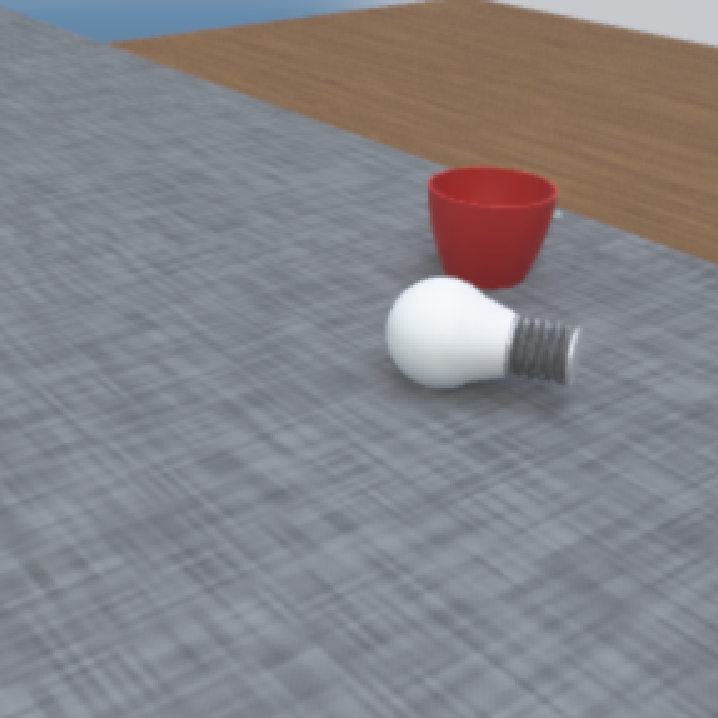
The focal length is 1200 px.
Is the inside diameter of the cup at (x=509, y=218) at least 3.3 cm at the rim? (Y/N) Y.
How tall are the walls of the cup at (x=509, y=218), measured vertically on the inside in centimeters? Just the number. 4.2
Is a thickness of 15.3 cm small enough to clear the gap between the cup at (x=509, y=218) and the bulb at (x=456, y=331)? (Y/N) N.
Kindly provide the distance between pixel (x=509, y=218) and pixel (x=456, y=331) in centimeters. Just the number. 11.5
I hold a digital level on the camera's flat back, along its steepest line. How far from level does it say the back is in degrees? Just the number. 63
